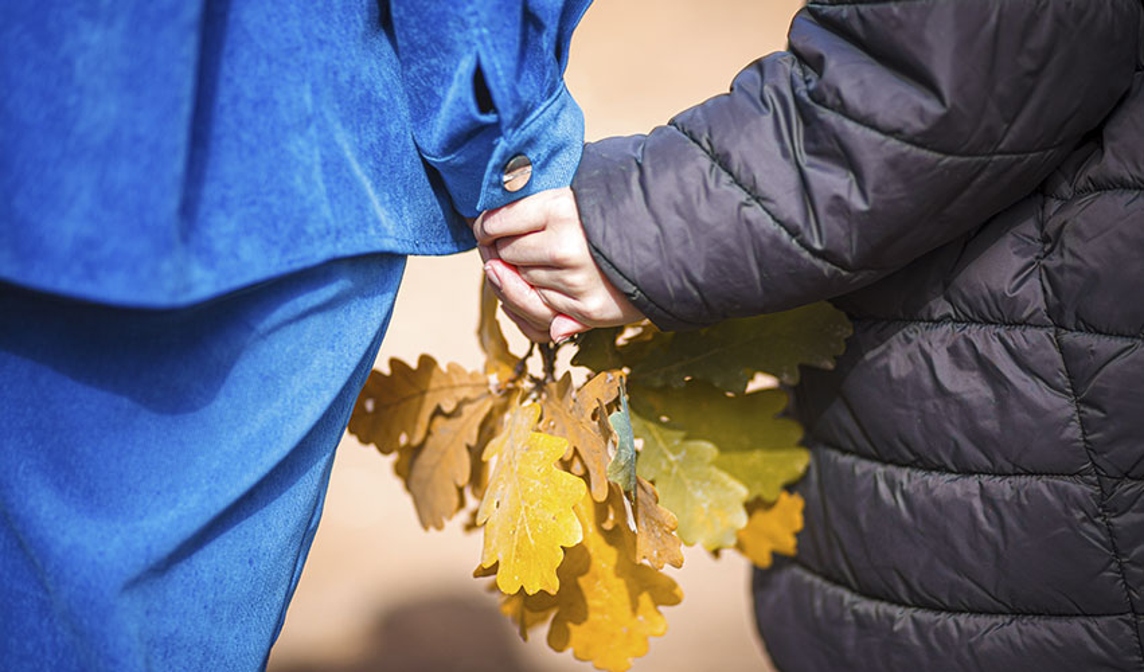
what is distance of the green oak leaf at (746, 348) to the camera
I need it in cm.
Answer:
87.1cm.
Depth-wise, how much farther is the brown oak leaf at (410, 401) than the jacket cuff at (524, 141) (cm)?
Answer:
17.7cm.
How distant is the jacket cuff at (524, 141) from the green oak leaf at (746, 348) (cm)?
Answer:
22.1cm.
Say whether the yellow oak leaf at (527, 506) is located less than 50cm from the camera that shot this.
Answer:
No.
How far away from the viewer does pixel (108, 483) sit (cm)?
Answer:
66.8cm.
